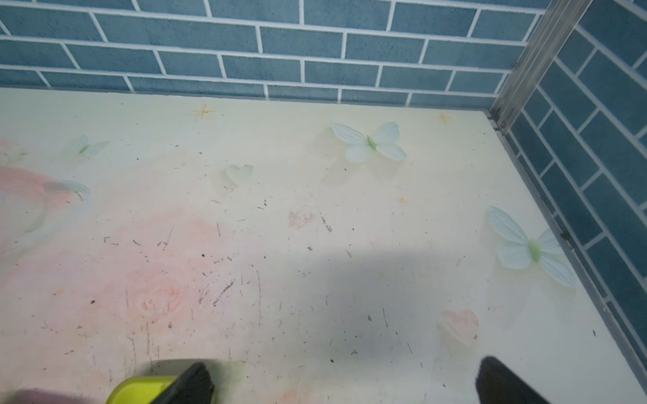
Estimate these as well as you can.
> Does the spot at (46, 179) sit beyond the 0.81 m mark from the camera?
No
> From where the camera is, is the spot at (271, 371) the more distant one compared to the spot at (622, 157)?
No
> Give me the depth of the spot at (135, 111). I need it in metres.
0.418
